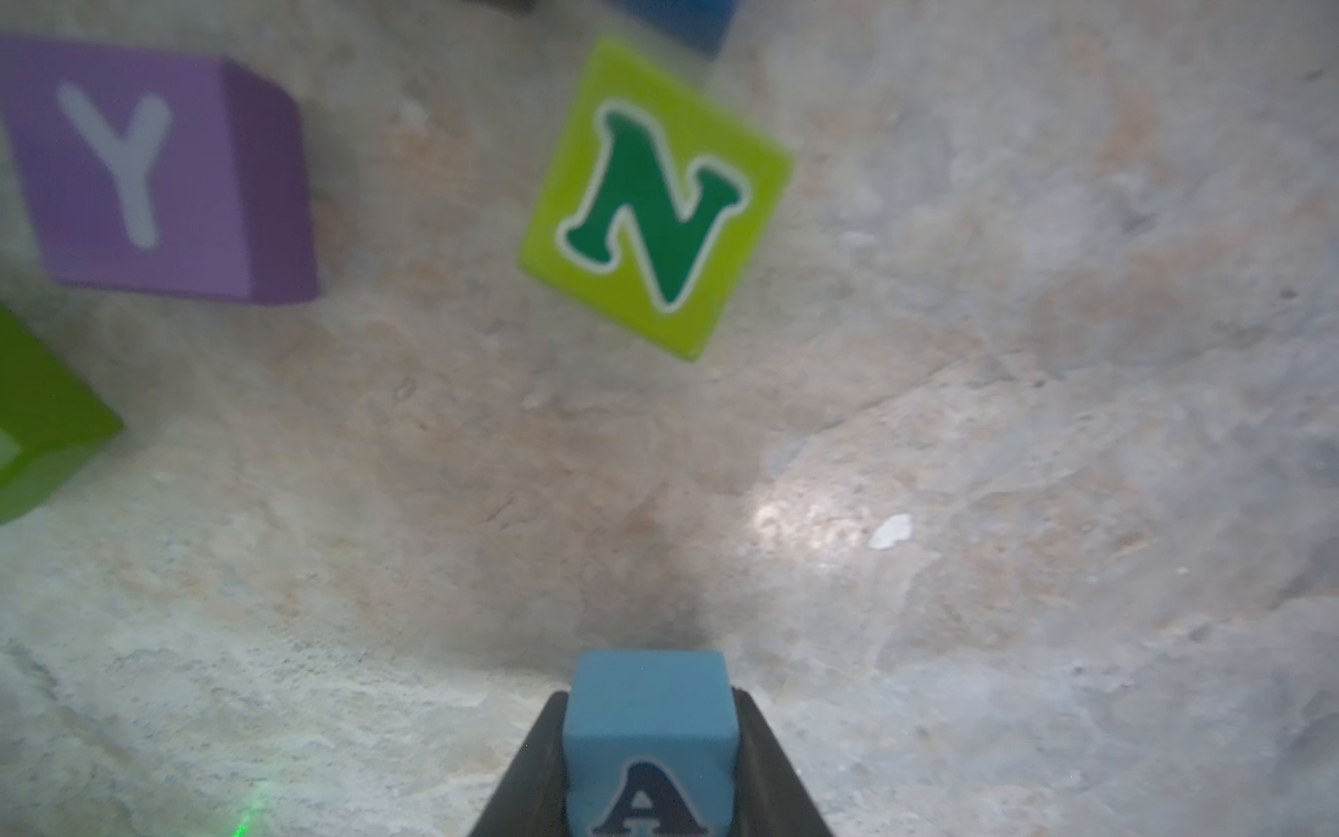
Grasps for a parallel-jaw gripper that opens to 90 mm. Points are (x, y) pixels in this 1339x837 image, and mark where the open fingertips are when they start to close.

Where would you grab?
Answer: [[496, 128], [789, 303]]

